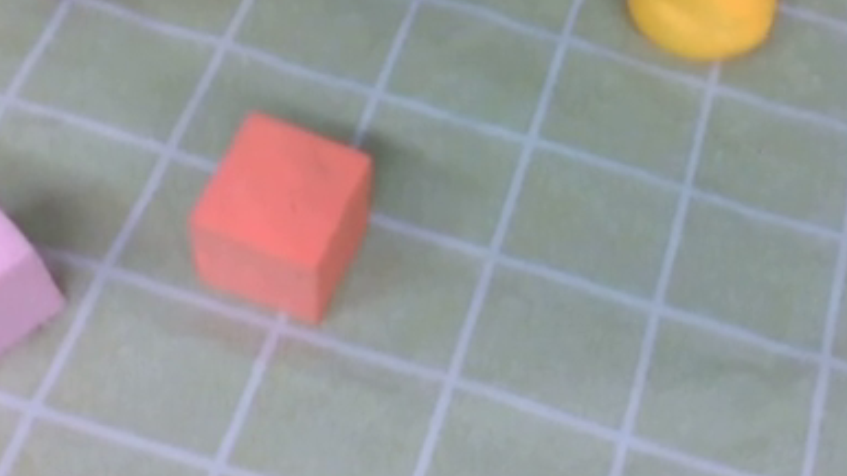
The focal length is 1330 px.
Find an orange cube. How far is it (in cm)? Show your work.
Pixel: (279, 220)
Edge pixels: (249, 298), (312, 134)
Size in pixels = sqrt((312 - 249)^2 + (298 - 134)^2) = 176 px
Actual size: about 4.7 cm
Distance = focal length * actual size / size in pixels = 1330 * 4.7 / 176 = 35.5 cm
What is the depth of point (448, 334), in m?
0.357
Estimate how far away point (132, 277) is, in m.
0.353
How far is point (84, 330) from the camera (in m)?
0.344
